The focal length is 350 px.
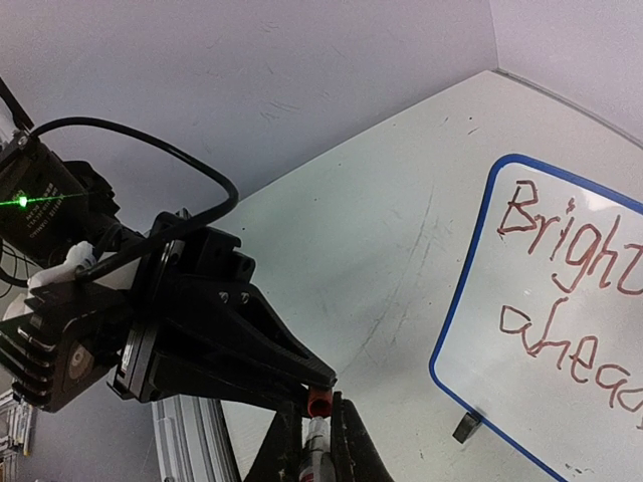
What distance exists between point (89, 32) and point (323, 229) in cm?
47.1

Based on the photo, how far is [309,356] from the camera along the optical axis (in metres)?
0.163

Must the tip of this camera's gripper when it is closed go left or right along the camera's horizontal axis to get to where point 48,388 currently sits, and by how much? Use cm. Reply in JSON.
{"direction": "left", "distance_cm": 7.8}

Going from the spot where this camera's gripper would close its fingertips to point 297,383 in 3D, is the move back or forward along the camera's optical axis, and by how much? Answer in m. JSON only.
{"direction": "forward", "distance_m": 0.052}

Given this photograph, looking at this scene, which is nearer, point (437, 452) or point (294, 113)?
point (437, 452)

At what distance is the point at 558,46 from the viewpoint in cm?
44.5

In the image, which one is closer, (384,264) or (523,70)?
(384,264)

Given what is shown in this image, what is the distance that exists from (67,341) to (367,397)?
30.1cm

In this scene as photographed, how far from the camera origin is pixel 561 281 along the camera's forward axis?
0.576 ft

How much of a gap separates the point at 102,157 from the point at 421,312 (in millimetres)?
540

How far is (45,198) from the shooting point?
139 mm

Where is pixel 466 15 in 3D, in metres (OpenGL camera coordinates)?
(0.298, 0.449, -0.534)

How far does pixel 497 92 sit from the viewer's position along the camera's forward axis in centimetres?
54.9

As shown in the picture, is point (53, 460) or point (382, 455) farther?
point (53, 460)

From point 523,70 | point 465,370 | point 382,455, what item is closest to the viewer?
point 465,370

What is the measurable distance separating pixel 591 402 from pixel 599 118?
1.742 ft

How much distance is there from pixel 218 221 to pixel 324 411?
1.720 feet

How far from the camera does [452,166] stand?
18.76 inches

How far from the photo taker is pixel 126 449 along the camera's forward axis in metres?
0.370

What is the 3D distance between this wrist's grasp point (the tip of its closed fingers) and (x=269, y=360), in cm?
5.3

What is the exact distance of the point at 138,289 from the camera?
15.1 centimetres

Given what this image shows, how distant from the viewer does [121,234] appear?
6.14 inches

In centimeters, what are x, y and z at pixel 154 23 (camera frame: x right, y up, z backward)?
(-23.9, 32.7, -40.4)

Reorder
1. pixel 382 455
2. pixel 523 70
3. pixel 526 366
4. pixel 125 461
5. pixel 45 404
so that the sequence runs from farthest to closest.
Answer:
pixel 523 70
pixel 125 461
pixel 382 455
pixel 526 366
pixel 45 404

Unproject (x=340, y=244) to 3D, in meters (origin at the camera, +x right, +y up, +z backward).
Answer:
(0.034, -0.001, -0.466)

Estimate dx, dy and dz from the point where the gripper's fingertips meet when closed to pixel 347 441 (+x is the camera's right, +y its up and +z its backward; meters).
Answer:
(0.005, 0.005, 0.022)

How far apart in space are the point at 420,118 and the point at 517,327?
0.472 m
